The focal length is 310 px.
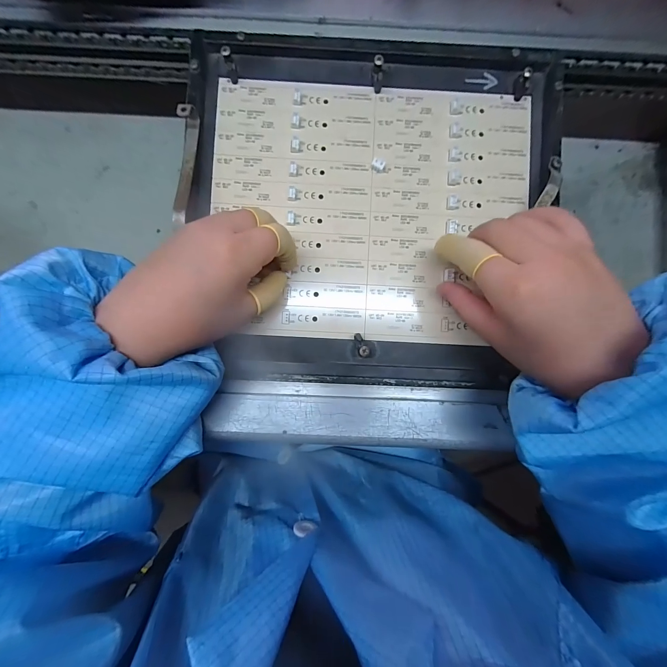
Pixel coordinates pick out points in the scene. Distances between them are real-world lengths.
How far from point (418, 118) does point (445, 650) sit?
1.184ft

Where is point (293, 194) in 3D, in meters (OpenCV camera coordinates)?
(-0.032, -0.113, 0.255)

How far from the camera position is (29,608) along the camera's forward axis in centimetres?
15.7

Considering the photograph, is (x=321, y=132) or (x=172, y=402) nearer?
(x=172, y=402)

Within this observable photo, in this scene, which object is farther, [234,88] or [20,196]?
[20,196]

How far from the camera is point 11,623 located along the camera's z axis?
14.7cm

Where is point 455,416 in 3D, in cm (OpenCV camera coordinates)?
(9.6, 6.5, 24.7)

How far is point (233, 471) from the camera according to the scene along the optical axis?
370 millimetres

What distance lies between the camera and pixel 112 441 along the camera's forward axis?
0.592 feet

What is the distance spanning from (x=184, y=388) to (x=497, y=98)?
331 mm

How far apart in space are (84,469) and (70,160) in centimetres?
37.2

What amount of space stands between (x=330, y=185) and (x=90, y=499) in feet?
0.94

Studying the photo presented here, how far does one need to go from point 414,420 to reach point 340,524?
0.343 feet

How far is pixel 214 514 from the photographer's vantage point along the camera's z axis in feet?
0.96

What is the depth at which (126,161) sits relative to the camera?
365 mm

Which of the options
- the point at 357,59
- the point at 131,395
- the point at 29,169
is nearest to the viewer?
the point at 131,395

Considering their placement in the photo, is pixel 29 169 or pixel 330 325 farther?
pixel 29 169

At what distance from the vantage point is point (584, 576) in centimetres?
24.7

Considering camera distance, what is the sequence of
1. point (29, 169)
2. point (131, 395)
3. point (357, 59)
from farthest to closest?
point (29, 169)
point (357, 59)
point (131, 395)

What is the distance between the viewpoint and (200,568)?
234 millimetres

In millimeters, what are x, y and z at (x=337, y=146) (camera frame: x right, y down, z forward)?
(3, -155, 259)

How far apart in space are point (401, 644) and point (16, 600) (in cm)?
20.0

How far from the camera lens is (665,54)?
0.26m
